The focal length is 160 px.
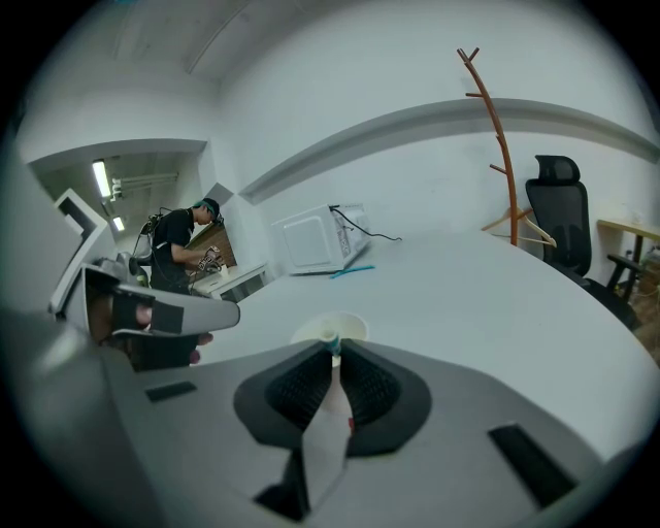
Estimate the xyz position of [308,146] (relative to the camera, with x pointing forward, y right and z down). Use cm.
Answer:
(89.7, -16.4, -78.1)

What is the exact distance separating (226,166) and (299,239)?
1405mm

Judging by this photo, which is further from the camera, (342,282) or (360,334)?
(342,282)

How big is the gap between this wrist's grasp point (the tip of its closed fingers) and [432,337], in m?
0.20

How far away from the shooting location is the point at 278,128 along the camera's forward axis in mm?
932

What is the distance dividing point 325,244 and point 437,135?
94.3 cm

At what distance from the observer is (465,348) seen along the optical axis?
0.528ft

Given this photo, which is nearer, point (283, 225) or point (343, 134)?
point (283, 225)

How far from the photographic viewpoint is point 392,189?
35.15 inches

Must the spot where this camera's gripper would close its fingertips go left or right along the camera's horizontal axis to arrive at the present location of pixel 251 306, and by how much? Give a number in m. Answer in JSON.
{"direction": "left", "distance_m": 0.273}

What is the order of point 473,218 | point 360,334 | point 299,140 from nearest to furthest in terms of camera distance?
point 360,334
point 473,218
point 299,140

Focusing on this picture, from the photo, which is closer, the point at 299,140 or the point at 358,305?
the point at 358,305

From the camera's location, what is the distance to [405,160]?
0.80 m

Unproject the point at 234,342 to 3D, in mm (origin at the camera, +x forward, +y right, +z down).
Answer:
(303, -228, 184)

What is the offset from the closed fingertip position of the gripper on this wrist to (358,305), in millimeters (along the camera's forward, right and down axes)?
(243, 65, 45)

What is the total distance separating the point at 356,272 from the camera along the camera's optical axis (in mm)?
554

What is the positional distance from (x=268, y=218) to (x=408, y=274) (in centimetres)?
141.0

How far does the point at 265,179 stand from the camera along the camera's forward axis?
48.42 inches

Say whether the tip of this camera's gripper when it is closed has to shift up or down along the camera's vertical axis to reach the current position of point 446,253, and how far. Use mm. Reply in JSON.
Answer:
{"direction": "up", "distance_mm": 91}

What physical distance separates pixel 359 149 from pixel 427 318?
3.509 ft

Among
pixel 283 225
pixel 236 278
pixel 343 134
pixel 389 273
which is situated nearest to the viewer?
pixel 389 273

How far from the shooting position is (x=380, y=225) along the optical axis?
3.290 feet

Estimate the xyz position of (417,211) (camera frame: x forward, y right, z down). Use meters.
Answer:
(0.870, 0.517, -0.318)

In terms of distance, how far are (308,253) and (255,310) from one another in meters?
0.29

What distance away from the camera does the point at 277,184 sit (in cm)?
126.5

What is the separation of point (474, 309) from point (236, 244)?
190.6 cm

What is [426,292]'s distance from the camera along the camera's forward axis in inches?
12.59
